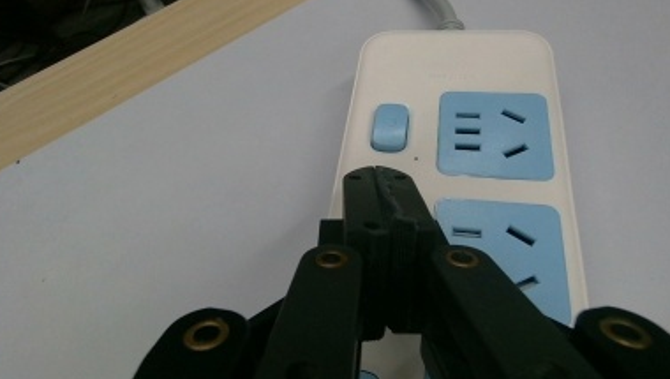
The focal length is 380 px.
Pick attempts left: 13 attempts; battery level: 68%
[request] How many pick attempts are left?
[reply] 13 attempts
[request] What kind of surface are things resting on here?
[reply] A plain, pale grey surface
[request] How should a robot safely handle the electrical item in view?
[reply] Grip it by its plastic casing and keep anything metal out of the slots.
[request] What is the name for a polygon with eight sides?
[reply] An octagon
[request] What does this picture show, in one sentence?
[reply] A black gripper is held over a white power strip with light-blue socket panels, which lies on a pale surface.
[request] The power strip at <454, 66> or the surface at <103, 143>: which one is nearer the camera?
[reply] The power strip at <454, 66>
